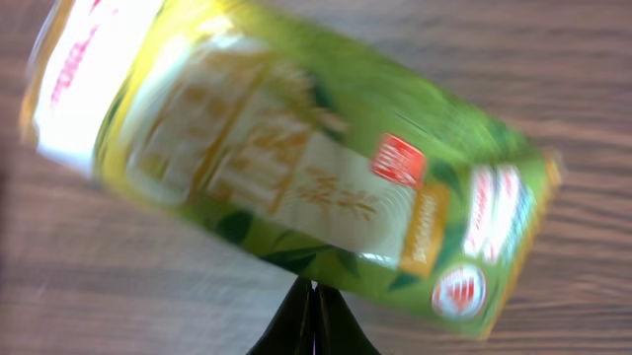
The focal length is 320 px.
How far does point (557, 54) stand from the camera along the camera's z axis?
0.117m

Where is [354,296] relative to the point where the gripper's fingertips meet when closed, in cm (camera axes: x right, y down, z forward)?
(1.7, 1.5, 3.7)

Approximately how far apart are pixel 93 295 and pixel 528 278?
7.05 inches

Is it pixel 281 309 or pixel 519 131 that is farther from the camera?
pixel 519 131

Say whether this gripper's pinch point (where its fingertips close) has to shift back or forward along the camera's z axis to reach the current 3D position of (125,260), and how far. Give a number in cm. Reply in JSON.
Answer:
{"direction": "forward", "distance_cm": 2.8}

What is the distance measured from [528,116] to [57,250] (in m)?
0.187

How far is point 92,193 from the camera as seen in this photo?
0.117m

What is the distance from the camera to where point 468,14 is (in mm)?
112

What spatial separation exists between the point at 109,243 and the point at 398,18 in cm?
13.5

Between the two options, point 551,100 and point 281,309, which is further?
point 551,100

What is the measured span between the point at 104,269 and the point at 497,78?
166mm

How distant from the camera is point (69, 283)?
0.124 metres

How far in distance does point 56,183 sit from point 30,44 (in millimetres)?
48

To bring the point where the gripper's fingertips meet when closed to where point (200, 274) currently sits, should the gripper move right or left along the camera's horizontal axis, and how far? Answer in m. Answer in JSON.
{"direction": "left", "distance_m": 0.044}

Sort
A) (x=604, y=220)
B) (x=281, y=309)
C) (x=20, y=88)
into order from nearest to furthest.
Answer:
(x=281, y=309), (x=20, y=88), (x=604, y=220)

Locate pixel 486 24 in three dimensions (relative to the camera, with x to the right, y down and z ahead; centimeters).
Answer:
(6.2, -5.4, 11.3)

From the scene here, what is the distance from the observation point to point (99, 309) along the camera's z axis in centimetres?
12.7

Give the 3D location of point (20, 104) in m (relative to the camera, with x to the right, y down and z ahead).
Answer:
(-0.101, -0.025, 0.110)

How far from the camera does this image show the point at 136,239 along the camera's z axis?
12.2cm

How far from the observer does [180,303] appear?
0.128 m

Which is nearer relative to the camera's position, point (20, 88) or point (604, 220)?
point (20, 88)

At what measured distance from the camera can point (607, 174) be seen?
0.127 meters

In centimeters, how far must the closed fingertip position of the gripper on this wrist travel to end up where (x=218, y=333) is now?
6.2

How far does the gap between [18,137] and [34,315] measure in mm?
70

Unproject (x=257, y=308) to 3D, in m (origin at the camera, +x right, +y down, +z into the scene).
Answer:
(-0.023, 0.054, 0.131)

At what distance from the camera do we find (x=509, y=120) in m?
0.121

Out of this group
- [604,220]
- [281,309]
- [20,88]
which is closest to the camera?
[281,309]
